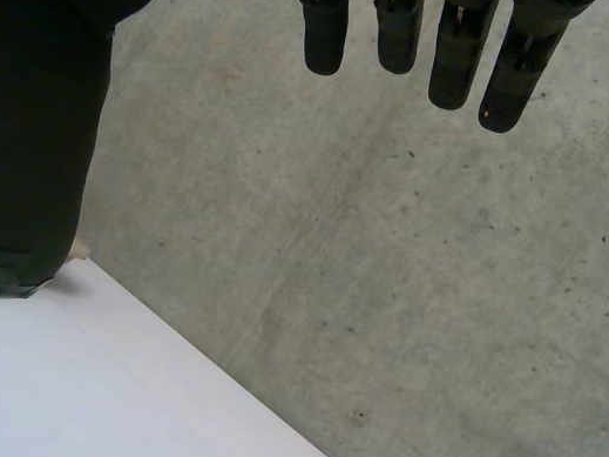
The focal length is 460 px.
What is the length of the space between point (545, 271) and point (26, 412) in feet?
1.94

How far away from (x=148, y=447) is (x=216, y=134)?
0.49 metres

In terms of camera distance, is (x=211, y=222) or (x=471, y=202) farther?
(x=211, y=222)

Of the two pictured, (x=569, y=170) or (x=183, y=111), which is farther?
(x=183, y=111)

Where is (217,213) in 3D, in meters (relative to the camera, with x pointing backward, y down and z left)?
(-0.753, -0.025, 0.141)

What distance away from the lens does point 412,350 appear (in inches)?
24.69

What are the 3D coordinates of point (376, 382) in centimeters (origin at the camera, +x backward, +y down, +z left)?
(-63.9, 21.4, -10.0)

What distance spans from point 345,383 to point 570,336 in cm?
29.9

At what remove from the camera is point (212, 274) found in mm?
743

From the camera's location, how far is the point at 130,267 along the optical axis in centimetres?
79.7

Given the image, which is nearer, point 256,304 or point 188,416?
point 188,416

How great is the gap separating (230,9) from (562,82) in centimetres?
53.1

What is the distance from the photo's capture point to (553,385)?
0.57 m

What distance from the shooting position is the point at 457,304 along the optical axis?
61.5 centimetres

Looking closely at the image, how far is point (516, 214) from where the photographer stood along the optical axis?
1.978ft

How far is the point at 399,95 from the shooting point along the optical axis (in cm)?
67.4

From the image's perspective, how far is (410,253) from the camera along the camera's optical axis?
0.64 m

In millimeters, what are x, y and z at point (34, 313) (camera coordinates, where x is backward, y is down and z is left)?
(-563, 104, 331)

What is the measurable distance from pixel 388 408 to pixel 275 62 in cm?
55.1

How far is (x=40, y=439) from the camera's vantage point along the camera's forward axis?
0.39 m

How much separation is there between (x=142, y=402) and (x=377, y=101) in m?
0.51
